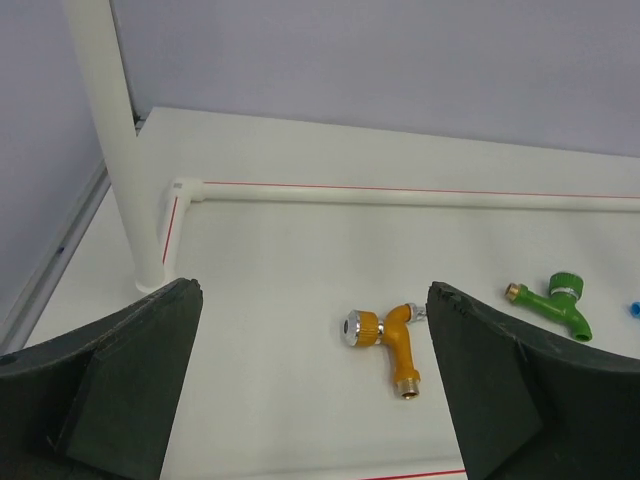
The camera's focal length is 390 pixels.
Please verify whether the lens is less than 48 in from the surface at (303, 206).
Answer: yes
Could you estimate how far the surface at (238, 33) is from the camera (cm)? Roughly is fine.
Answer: About 63 cm from the camera.
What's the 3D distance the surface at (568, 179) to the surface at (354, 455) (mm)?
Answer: 645 mm
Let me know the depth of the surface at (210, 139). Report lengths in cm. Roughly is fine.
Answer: About 66 cm from the camera.
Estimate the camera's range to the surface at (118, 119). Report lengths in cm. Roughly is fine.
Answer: Estimated at 27 cm.
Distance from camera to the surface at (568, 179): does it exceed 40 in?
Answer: no
